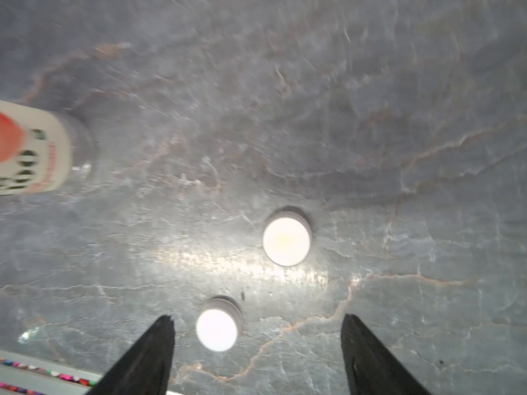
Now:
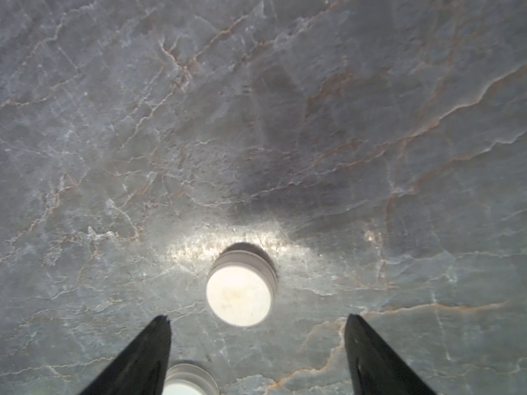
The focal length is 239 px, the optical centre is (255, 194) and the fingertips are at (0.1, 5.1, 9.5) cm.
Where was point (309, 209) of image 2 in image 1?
[346, 191]
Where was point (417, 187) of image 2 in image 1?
[418, 190]
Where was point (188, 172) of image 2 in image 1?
[270, 149]
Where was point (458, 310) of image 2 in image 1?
[434, 282]
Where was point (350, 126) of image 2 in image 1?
[382, 143]
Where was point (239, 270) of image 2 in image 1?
[293, 221]
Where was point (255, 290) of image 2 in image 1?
[300, 239]
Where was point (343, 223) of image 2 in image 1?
[366, 205]
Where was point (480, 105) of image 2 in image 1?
[460, 147]
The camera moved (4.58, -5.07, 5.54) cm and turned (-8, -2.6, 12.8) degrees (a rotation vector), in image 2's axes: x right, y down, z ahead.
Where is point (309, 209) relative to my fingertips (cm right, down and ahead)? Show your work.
In image 1: (346, 191)
Lens distortion: small
Without the rotation = (346, 191) rotated by (8, 2.6, -12.8) degrees = (353, 135)
Shift in y = 135 − 209 = -74 px
Pixels from centre = 135 − 194 = -59 px
Depth = (focal length × move down − pixels from centre × move ahead) ÷ shift = (239 × (-5.07) − (-59) × 5.54) ÷ (-74) = (-1211.73 − (-326.86)) ÷ (-74) = -884.87 ÷ (-74) = 12.0 cm
Right of the camera = (x − centre x) × depth ÷ focal length = (309 − 255) × 12.0 ÷ 239 = 2.7 cm
Down from the camera = (y − centre y) × depth ÷ focal length = (209 − 194) × 12.0 ÷ 239 = 0.8 cm
From the fingertips = (right, down, depth) − fingertips = (2.7, 0.8, 12.0) − (0.1, 5.1, 9.5) = (2.6, -4.3, 2.5) cm
Between the fingers? no
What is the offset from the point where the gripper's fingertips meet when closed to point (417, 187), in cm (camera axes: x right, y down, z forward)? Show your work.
In image 1: (418, 190)
Lens distortion: small
Without the rotation = (418, 190) rotated by (8, 2.6, -12.8) degrees = (429, 116)
Shift in y = 116 − 187 = -71 px
Pixels from centre = 116 − 194 = -78 px
Depth = (focal length × move down − pixels from centre × move ahead) ÷ shift = (239 × (-5.07) − (-78) × 5.54) ÷ (-71) = (-1211.73 − (-432.12)) ÷ (-71) = -779.61 ÷ (-71) = 11.0 cm
Right of the camera = (x − centre x) × depth ÷ focal length = (417 − 255) × 11.0 ÷ 239 = 7.5 cm
Down from the camera = (y − centre y) × depth ÷ focal length = (187 − 194) × 11.0 ÷ 239 = -0.3 cm
From the fingertips = (right, down, depth) − fingertips = (7.5, -0.3, 11.0) − (0.1, 5.1, 9.5) = (7.4, -5.4, 1.5) cm
Between the fingers? no
